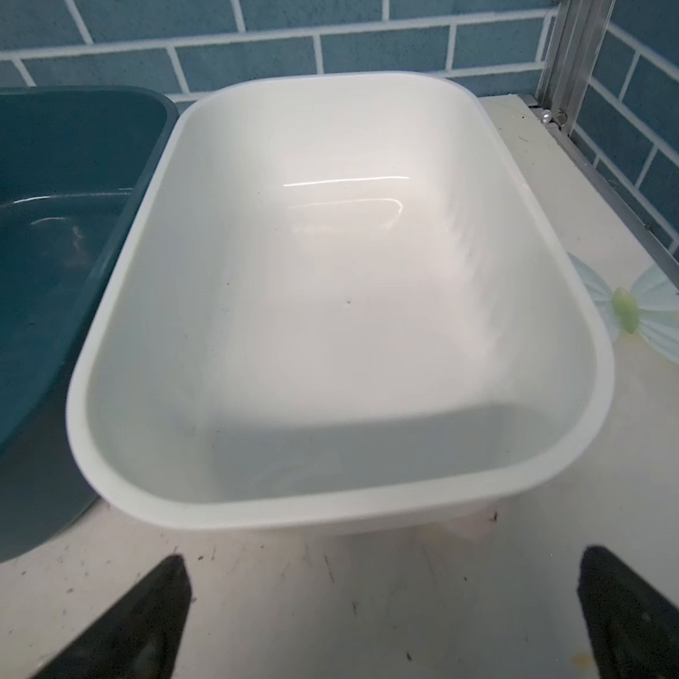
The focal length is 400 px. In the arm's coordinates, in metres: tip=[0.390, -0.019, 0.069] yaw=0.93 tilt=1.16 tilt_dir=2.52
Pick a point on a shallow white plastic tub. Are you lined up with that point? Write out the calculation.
Shallow white plastic tub: pixel (344, 361)
Going straight down, the gripper lands at: (380, 608)
Error right in the image ≈ -0.017 m
Error up in the image ≈ 0.098 m
Image right, in the arm's axes = (cos(yaw), sin(yaw)) = (cos(0.93), sin(0.93)) = (0.598, 0.802)
Image up, in the arm's axes = (-sin(yaw), cos(yaw)) = (-0.802, 0.598)
Move = error right · image right + error up · image up = -0.017 · (0.598, 0.802) + 0.098 · (-0.802, 0.598) = (-0.089, 0.045) m
New position = tip + move = (0.390, -0.019) + (-0.089, 0.045) = (0.301, 0.026) m
Distance to move = √((-0.089)² + 0.045²) = 0.100 m
Lined up (within 0.02 m)? 0.100 ≥ 0.02, so no
